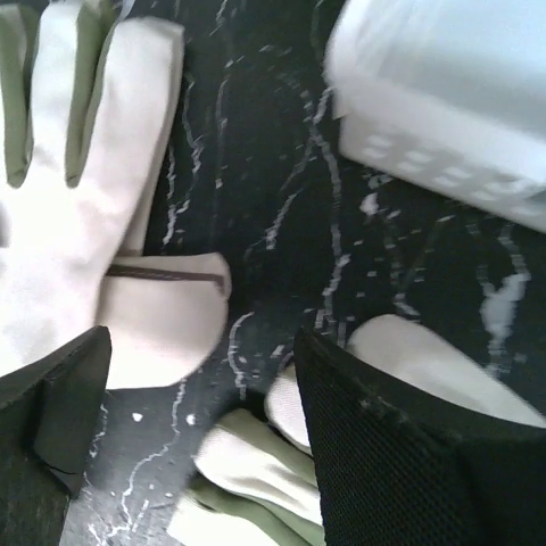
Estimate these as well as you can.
Since the white perforated plastic basket at pixel [461, 118] won't move, the glove at pixel [56, 213] must go to the right in the image to meet it.
Distance to the camera of the glove at pixel [56, 213], compared with the white perforated plastic basket at pixel [461, 118]: farther.
The white perforated plastic basket at pixel [461, 118] is the target; the vertical direction the glove at pixel [56, 213] needs to travel in the image is up.
